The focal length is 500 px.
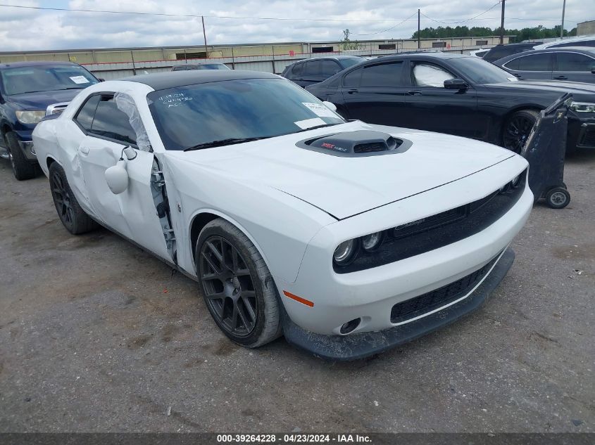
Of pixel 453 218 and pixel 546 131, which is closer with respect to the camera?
pixel 453 218

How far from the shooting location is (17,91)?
26.4 feet

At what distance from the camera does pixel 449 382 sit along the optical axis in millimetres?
2428

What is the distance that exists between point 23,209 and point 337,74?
16.1 ft

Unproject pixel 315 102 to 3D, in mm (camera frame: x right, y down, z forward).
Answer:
(148, -965, 4012)

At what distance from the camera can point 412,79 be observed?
22.7 feet

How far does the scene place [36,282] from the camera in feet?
13.0

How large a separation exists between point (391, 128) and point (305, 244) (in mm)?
2034

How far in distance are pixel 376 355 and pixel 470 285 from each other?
64 cm

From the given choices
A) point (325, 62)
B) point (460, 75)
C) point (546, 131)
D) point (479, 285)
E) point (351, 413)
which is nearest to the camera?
point (351, 413)

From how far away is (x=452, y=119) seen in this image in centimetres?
648

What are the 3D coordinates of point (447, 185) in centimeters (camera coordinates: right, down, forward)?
(75, -18, 247)

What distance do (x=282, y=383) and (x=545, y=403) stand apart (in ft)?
4.01

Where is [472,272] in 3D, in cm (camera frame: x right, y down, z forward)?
(91, 26, 258)

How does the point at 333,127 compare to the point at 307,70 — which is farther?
the point at 307,70

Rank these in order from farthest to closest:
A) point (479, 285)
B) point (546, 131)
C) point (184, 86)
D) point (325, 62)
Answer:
point (325, 62) → point (546, 131) → point (184, 86) → point (479, 285)

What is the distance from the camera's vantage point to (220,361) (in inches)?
107

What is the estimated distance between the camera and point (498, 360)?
257 centimetres

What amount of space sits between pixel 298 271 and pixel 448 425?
0.93 meters

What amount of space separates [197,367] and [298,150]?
1382 millimetres

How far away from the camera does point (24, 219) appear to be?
18.7 feet

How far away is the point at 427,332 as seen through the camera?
98.1 inches
